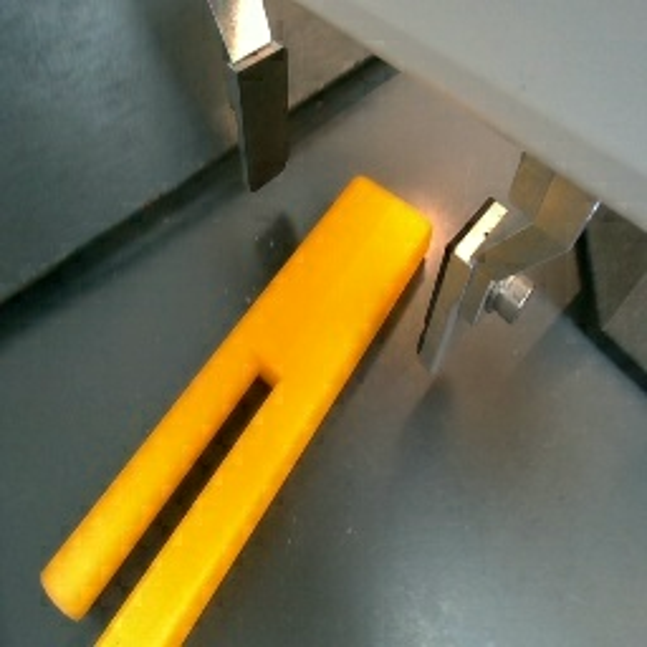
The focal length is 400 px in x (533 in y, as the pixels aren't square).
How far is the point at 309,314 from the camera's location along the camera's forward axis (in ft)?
0.454

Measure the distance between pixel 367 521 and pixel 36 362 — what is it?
13.2 cm

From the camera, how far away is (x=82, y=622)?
0.372 ft

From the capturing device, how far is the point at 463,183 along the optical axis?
184mm

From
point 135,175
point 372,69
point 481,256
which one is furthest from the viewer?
point 372,69

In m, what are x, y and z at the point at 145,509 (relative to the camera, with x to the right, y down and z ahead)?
(-0.050, 0.040, 0.116)

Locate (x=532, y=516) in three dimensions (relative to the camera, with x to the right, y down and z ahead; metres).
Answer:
(0.067, 0.044, 0.121)

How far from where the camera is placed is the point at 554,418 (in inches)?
5.29

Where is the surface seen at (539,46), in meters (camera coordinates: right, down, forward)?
(0.030, -0.028, 0.053)

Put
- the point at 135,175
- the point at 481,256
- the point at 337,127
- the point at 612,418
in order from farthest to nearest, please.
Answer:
the point at 337,127, the point at 135,175, the point at 612,418, the point at 481,256

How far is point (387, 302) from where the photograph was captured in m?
0.143

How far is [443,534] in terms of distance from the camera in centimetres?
12.0

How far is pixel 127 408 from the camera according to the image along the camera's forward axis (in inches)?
5.58

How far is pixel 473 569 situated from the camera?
0.379 ft

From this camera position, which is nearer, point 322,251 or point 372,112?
point 322,251

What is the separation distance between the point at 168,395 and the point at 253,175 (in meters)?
0.071

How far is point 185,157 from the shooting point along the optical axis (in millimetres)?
177

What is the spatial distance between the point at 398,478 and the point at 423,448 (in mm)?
12

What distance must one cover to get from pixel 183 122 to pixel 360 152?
0.275 ft

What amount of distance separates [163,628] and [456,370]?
110mm

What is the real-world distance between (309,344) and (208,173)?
0.094m

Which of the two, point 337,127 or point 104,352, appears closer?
point 104,352
